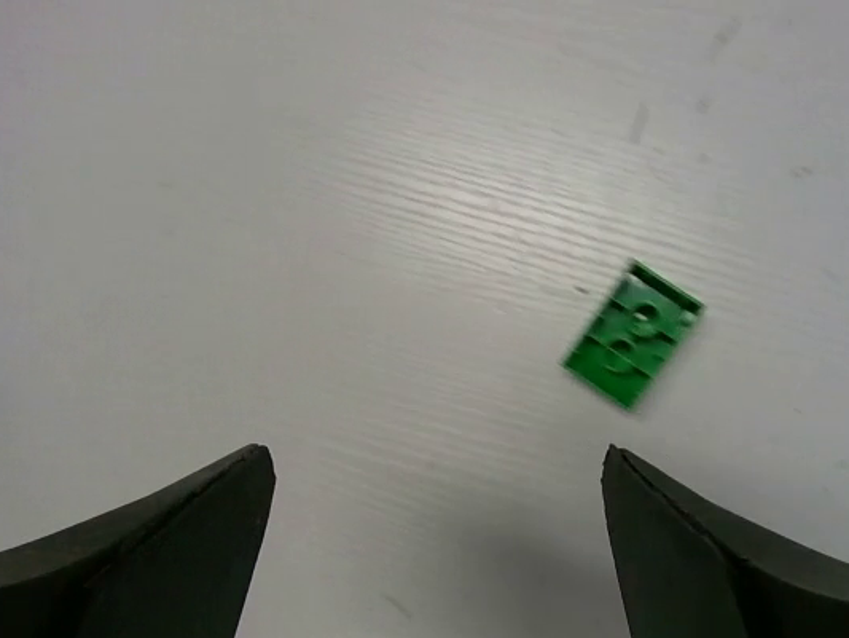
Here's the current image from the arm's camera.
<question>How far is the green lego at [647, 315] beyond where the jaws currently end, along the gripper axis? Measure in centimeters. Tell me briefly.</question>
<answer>9.9 centimetres forward.</answer>
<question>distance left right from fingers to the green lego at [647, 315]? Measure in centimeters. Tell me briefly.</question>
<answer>7.9 centimetres to the right, roughly.</answer>
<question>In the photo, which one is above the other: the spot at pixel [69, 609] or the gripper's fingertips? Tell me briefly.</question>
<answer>The gripper's fingertips appear above the spot at pixel [69, 609] in the photo.</answer>
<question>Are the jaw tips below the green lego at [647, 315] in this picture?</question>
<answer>Yes.</answer>
